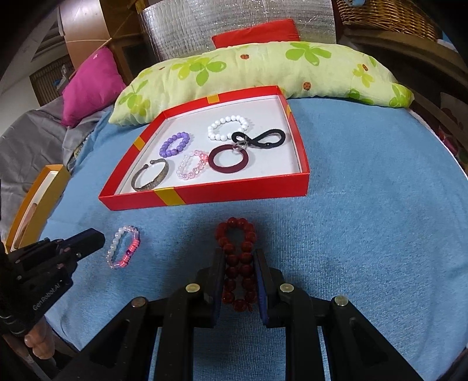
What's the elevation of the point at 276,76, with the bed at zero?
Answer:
2.2 inches
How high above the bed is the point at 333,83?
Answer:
1.7 inches
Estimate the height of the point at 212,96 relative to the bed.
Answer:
1.3 inches
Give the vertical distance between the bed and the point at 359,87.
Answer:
1.6 inches
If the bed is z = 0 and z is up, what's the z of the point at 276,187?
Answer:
0.6 inches
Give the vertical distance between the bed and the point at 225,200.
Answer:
0.0 inches
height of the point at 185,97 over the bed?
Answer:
1.6 inches
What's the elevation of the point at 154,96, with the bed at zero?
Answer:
2.8 inches
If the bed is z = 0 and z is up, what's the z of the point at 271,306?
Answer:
2.0 inches
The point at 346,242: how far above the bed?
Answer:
0.0 inches
